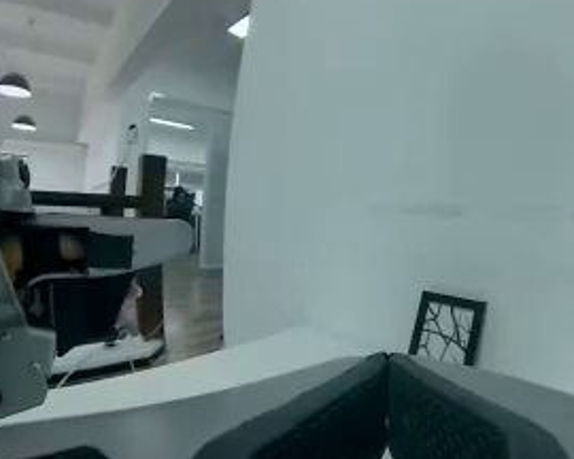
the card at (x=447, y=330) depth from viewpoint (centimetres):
45.0
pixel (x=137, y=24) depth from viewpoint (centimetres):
249.4
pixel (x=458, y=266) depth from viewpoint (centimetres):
45.5
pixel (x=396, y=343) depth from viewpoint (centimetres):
54.9
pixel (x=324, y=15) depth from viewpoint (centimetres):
71.5
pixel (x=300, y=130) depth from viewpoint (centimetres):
76.8
